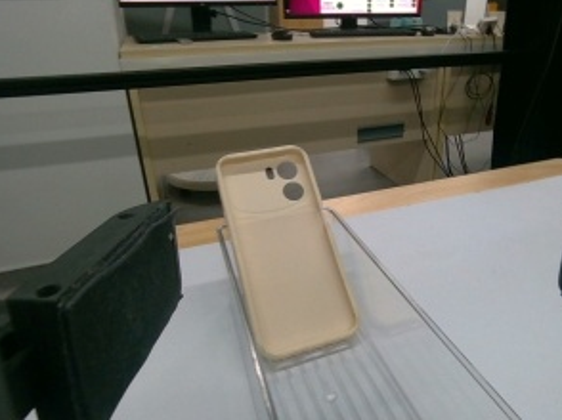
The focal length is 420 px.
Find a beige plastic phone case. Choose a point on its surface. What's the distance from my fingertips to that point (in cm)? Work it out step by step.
Where the fingertips would meet: at (362, 214), depth ≈ 11.2 cm
Beige plastic phone case: at (301, 312), depth ≈ 31.3 cm
Forward = object depth - fingertip depth = 31.3 - 11.2 = 20.1 cm
Right of the fingertips ≈ -2.7 cm
Down from the fingertips ≈ 8.6 cm
Distance = sqrt(forward^2 + right^2 + down^2) = sqrt(20.1^2 + (-2.7)^2 + 8.6^2) = 22.0 cm
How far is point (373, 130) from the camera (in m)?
1.705
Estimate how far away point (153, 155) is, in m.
1.431
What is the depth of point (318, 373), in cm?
28.6
